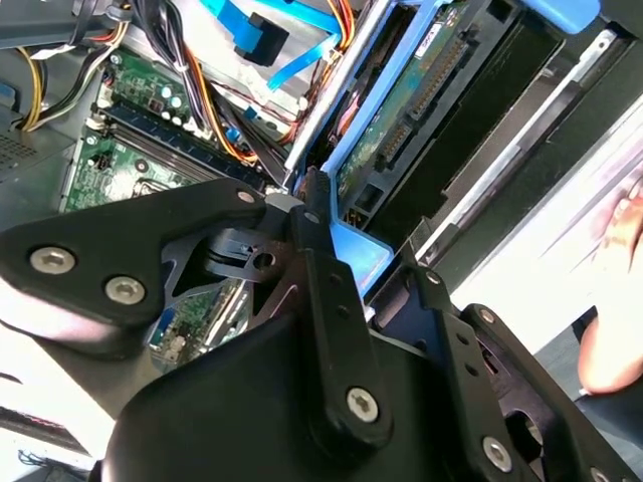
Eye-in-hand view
measured depth of the spot at (255,233): 4.5 inches
measured depth of the spot at (355,206): 6.1 inches
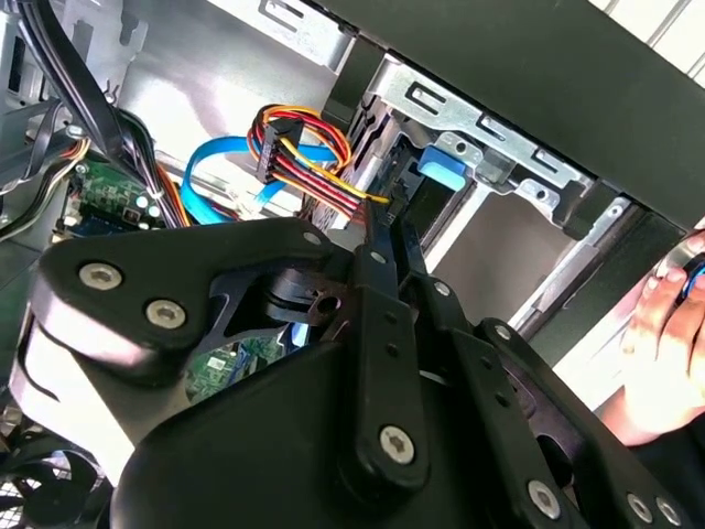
measured depth of the spot at (692,135): 5.2 inches
measured depth of the spot at (186,100): 11.3 inches
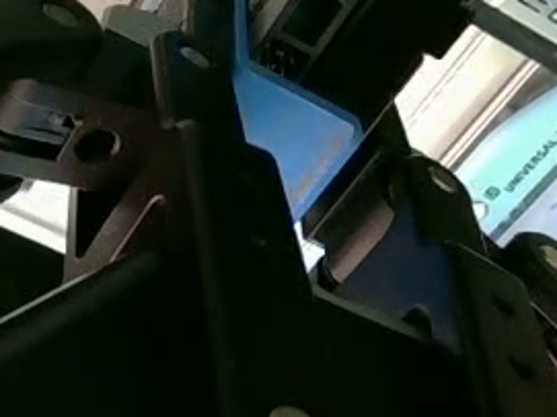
measured depth of the spot at (280,70): 5.5 inches
measured depth of the spot at (309,107): 5.3 inches
